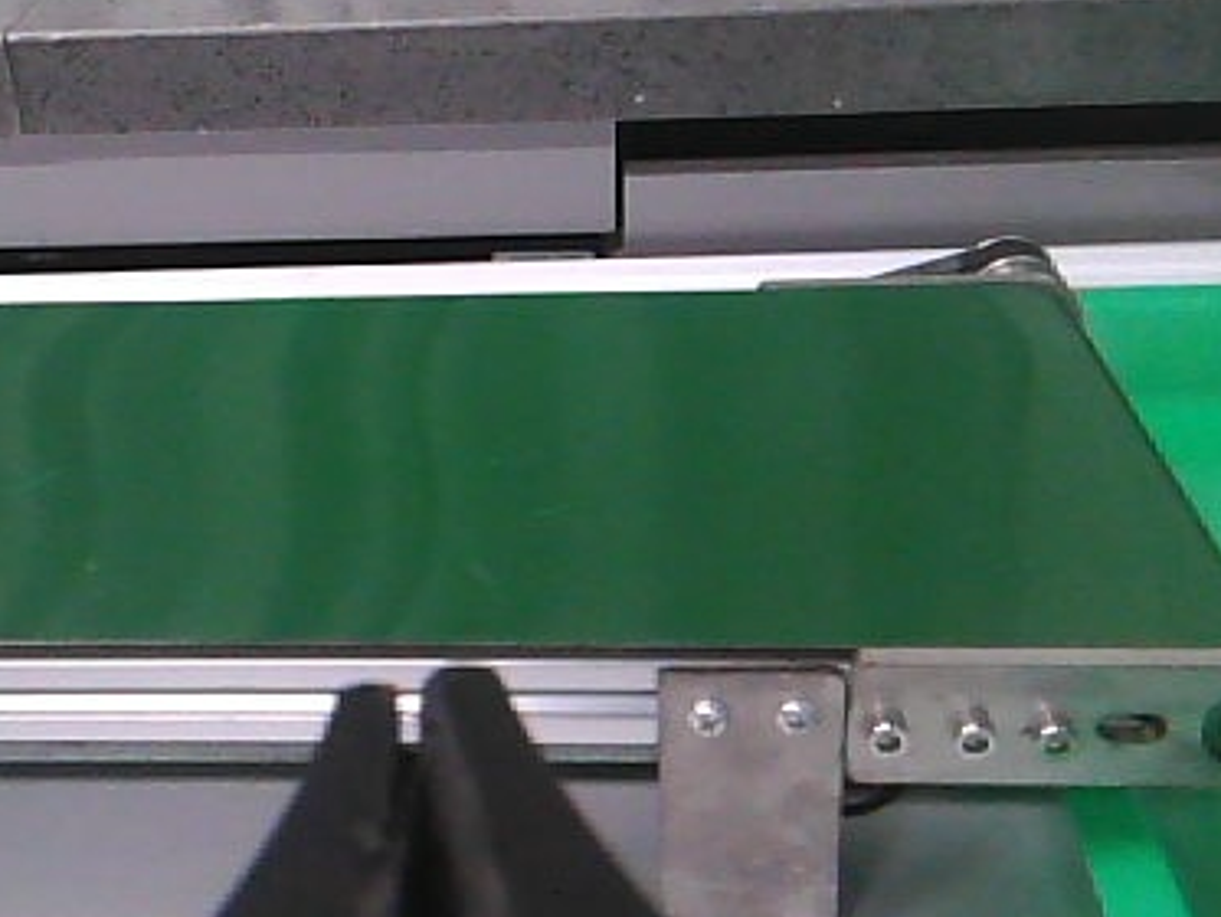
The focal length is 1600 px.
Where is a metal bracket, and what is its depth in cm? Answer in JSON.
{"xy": [751, 738], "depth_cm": 30.0}
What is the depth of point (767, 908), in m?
0.319
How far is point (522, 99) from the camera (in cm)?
57.8
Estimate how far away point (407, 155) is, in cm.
60.3
